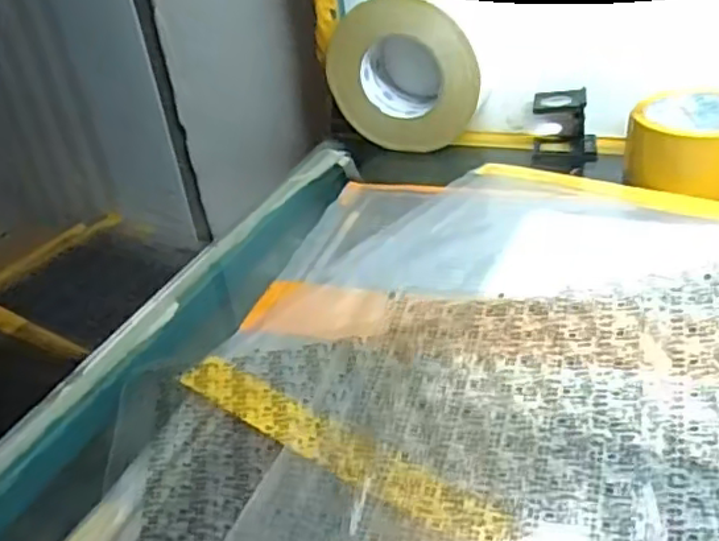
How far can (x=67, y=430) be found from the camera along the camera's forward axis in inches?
17.10

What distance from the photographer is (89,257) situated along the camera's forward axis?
1080 millimetres

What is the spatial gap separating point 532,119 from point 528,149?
0.029m

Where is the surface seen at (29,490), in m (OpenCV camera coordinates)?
(-0.186, 0.124, 0.418)

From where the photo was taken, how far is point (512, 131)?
703 mm

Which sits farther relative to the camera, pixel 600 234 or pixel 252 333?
pixel 600 234

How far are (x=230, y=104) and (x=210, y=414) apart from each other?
0.681 meters

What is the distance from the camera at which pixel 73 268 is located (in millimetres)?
1054

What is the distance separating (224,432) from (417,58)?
1.448 ft

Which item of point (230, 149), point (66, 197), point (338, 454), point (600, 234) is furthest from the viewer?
point (66, 197)

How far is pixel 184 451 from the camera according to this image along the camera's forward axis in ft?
1.267

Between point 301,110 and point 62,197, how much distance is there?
570 millimetres

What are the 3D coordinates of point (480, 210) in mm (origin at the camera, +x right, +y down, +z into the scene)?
(96, -47, 576)

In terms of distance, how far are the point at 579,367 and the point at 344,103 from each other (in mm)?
430

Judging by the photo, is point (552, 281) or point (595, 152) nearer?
point (552, 281)

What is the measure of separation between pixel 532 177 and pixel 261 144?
1.782 feet

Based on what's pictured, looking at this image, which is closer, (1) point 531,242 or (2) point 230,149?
(1) point 531,242

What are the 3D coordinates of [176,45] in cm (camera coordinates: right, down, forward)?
(-22.6, -27.7, 90.5)

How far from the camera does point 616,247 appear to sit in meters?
0.505

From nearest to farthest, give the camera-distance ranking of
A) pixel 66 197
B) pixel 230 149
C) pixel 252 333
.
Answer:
pixel 252 333, pixel 230 149, pixel 66 197

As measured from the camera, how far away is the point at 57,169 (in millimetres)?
1198

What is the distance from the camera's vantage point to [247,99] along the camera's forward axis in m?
1.028

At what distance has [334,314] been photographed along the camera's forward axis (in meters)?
0.474
